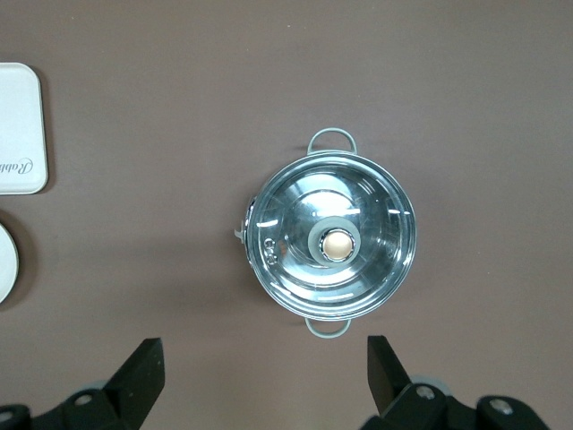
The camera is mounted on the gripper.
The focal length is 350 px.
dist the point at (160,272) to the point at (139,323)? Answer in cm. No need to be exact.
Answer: They're about 10 centimeters apart.
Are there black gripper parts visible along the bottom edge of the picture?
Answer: Yes, black gripper parts show at the bottom edge.
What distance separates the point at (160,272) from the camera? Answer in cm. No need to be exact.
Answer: 62 centimeters or so.
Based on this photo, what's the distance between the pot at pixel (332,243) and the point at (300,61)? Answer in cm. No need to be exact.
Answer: The distance is about 34 centimeters.
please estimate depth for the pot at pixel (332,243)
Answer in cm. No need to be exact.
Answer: 44 centimeters or so.
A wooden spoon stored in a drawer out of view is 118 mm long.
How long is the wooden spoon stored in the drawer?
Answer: The wooden spoon is 118 mm long.
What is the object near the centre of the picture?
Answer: It is a cooking pot with a clear lid.
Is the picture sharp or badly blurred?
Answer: Mostly sharp
